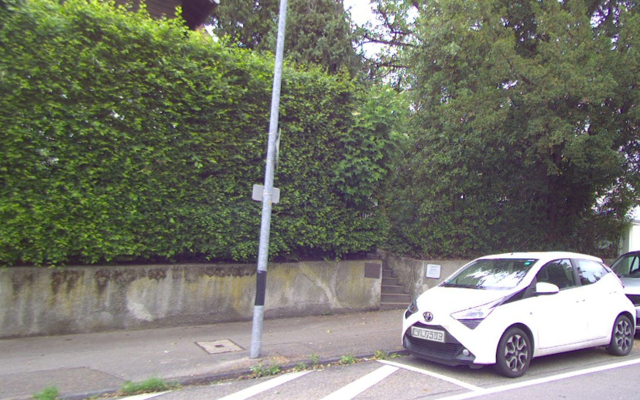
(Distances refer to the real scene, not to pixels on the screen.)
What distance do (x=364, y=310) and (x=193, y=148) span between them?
4470 mm

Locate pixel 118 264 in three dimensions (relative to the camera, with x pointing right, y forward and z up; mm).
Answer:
(-3251, 7529, -1002)

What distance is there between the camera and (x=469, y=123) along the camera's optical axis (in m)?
9.23

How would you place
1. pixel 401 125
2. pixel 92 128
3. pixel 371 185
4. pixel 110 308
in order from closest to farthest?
pixel 92 128 → pixel 110 308 → pixel 371 185 → pixel 401 125

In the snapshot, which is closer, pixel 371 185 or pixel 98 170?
pixel 98 170

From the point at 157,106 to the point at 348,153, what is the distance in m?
3.49

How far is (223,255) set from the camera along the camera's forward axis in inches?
340

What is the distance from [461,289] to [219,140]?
187 inches

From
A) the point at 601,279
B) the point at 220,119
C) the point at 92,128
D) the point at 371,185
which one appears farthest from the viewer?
the point at 371,185

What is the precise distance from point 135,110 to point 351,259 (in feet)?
16.6

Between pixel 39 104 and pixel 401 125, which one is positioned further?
pixel 401 125

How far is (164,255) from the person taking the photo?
7.98 metres

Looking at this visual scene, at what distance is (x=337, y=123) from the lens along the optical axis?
9263mm

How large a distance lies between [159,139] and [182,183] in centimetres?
78

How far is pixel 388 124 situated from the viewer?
9.62 metres

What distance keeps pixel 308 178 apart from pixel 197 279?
2.72 meters

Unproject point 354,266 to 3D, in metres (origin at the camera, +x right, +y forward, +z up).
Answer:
(0.74, 9.85, -1.38)

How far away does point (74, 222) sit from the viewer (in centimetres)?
704

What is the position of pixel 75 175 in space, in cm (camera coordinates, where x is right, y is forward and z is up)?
(-361, 696, 34)

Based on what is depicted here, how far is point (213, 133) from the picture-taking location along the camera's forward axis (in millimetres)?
8077

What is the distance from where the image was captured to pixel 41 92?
22.3 ft

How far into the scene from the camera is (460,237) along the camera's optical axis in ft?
37.4
